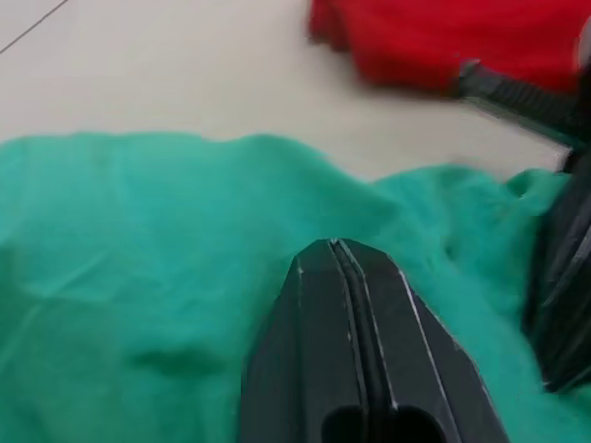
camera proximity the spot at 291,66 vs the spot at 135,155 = The spot at 135,155.
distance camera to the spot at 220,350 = 79 millimetres.
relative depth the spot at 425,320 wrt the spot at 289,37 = -169 millimetres.
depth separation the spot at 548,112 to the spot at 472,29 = 76 millimetres.
